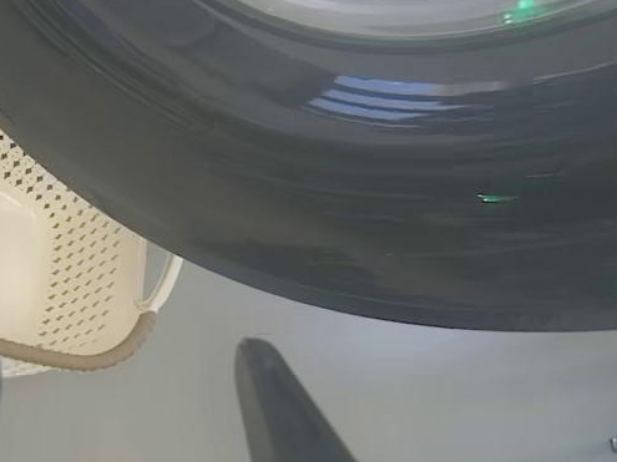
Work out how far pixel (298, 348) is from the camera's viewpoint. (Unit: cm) 70.2 cm
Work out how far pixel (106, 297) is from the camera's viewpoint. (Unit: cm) 42.7 cm
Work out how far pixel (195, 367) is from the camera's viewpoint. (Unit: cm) 56.4 cm
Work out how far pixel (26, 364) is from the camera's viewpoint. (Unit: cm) 32.8 cm
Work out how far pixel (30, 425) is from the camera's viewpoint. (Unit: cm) 41.0 cm
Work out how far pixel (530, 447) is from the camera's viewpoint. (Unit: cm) 103.0 cm
